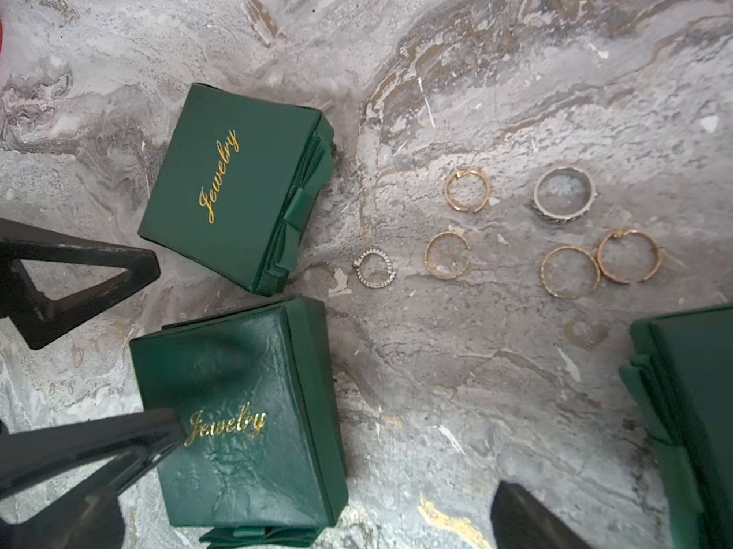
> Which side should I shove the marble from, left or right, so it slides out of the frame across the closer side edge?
left
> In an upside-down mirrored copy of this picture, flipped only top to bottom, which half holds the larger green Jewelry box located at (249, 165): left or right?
left
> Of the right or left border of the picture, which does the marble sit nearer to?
right
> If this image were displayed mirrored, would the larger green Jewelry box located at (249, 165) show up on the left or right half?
right
